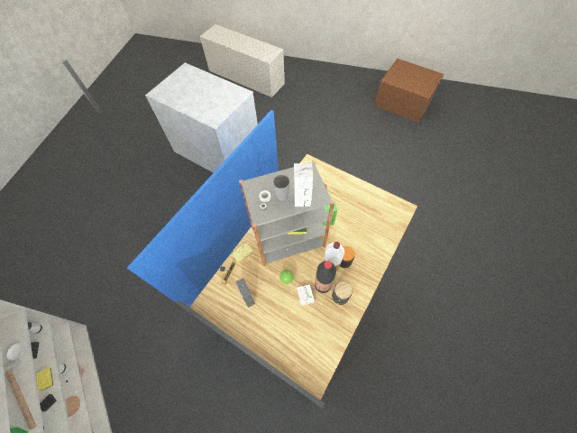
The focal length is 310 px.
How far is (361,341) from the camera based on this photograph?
6.789ft

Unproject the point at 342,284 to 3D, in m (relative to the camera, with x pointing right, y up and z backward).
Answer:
(0.258, -0.328, -1.494)

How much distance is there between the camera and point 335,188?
6.271 ft

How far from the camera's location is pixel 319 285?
1511mm

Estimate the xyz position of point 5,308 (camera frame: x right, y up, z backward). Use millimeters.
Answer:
(-1443, -472, -1582)

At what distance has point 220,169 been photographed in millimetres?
1709

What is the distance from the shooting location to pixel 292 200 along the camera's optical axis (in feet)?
4.361

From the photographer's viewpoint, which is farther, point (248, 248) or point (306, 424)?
point (306, 424)

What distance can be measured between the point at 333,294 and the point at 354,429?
939 mm

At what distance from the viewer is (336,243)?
4.586 feet

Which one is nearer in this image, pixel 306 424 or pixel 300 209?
pixel 300 209

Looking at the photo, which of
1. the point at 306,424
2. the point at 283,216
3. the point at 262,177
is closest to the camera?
the point at 283,216

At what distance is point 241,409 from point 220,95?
7.010ft

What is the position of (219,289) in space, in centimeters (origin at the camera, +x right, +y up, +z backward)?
(-36.1, -38.0, -162.4)

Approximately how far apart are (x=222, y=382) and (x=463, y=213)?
221.0 centimetres

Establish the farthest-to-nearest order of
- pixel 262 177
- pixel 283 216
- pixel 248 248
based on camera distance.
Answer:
1. pixel 248 248
2. pixel 262 177
3. pixel 283 216

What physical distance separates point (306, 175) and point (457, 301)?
5.602 ft

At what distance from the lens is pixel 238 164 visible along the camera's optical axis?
1850mm

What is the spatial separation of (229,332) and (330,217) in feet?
2.447

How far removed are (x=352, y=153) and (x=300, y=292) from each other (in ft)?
5.507

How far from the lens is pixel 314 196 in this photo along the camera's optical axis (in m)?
1.338

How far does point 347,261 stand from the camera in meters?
1.579

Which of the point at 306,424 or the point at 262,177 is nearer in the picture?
the point at 262,177
